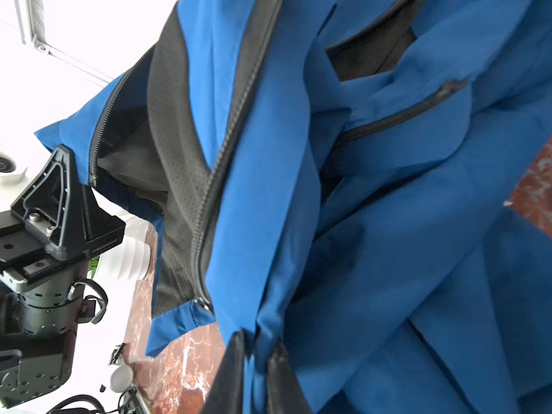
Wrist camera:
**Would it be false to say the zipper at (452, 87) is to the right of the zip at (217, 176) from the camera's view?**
No

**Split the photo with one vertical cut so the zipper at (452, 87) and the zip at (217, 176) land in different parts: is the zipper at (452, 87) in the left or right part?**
Right

